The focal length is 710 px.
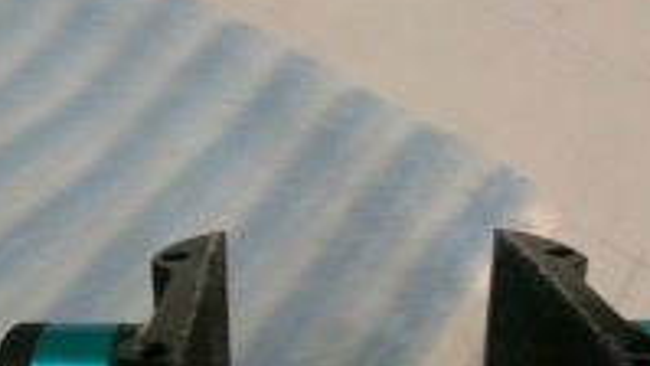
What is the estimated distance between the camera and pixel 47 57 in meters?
0.191

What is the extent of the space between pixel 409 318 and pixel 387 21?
9.7 cm

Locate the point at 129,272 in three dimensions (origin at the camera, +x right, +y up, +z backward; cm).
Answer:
(-4.2, -1.9, -14.9)

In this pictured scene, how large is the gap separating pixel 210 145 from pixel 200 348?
98 millimetres

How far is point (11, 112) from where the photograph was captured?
0.177 metres

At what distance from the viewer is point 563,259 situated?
9.2 centimetres

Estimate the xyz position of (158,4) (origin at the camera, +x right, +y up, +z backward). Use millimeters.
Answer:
(-48, 51, -208)

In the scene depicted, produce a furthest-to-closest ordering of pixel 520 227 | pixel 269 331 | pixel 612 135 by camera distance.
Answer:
pixel 612 135 → pixel 520 227 → pixel 269 331

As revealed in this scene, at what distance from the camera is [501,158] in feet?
0.581

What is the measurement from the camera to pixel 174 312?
3.11 inches

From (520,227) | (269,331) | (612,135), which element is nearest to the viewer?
(269,331)

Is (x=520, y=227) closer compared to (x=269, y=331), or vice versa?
(x=269, y=331)

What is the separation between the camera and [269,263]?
0.501 feet

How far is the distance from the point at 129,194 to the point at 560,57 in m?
0.122

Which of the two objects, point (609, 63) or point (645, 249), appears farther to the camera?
point (609, 63)

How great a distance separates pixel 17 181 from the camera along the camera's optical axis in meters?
0.163

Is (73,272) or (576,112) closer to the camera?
(73,272)

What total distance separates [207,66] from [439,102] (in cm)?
6.2

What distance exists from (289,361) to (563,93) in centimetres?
10.6

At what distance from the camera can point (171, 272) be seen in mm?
90

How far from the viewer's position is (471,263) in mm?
156

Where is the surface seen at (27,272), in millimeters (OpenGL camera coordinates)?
(-63, -19, -147)

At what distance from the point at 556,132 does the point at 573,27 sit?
0.144 feet
